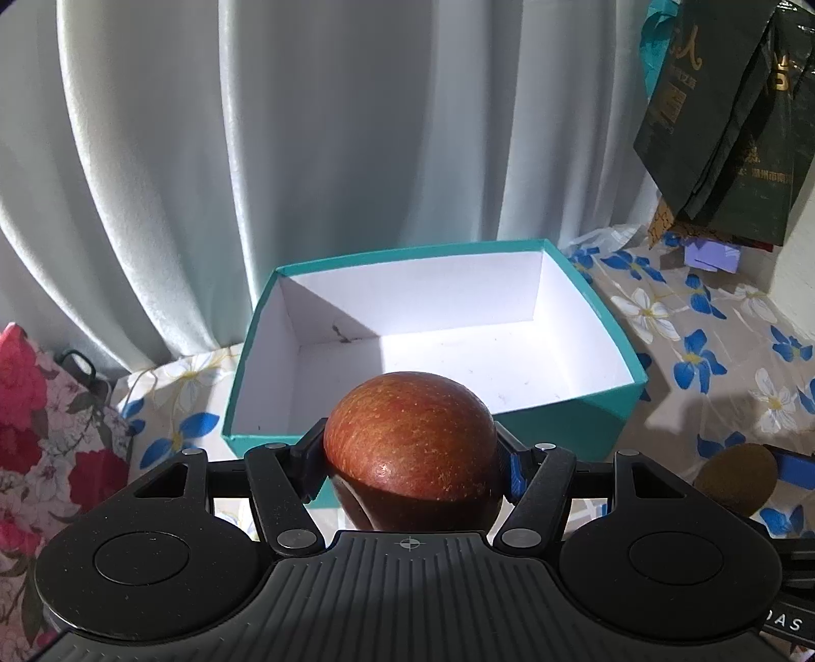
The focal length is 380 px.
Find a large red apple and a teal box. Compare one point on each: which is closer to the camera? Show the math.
Large red apple: pixel (411, 442), depth ≈ 9.7 cm
Teal box: pixel (502, 318), depth ≈ 43.3 cm
Depths: 9.7 < 43.3
Answer: large red apple
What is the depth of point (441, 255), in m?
0.37
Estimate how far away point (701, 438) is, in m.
0.29
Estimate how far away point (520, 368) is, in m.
0.39
